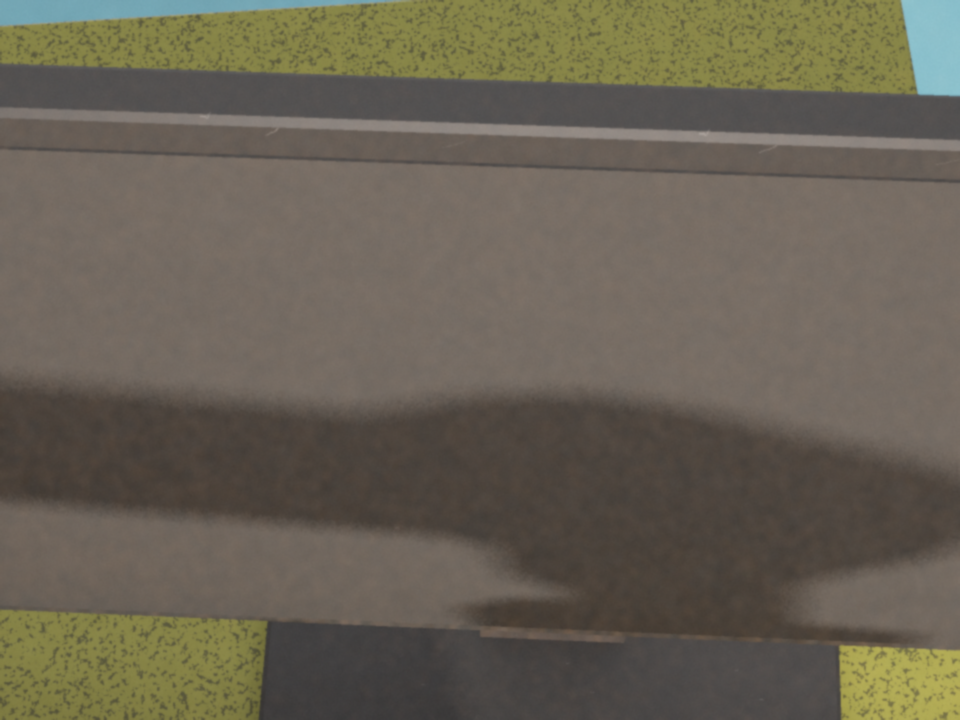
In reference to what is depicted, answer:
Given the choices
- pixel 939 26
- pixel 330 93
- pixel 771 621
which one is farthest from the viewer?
pixel 939 26

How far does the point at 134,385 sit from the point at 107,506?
101 mm

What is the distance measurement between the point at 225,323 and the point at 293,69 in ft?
1.480

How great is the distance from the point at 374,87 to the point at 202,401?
0.403 feet

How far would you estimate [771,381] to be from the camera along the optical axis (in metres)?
0.285

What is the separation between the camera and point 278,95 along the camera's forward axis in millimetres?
204

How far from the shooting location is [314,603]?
0.505 m

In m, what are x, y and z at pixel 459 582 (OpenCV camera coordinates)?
(-0.006, 0.065, 0.464)

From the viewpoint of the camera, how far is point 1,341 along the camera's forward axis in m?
0.284

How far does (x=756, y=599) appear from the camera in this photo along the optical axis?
1.534ft

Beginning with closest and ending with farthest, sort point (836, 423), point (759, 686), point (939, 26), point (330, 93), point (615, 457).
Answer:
point (330, 93) → point (836, 423) → point (615, 457) → point (759, 686) → point (939, 26)

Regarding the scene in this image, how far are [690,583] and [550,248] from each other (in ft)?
0.775

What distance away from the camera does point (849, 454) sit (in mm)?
326

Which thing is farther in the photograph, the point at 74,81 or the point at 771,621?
the point at 771,621

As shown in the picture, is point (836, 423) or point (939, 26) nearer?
point (836, 423)

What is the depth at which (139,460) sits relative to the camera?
354 mm

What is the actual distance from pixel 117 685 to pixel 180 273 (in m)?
0.398

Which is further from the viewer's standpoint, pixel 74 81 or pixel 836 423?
pixel 836 423

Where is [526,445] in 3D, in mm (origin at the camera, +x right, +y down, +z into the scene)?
(10, 18, 330)

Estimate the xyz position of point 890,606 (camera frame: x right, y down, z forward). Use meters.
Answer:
(0.122, 0.073, 0.468)

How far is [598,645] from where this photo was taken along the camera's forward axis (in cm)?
60.4

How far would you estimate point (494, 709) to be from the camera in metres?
0.597
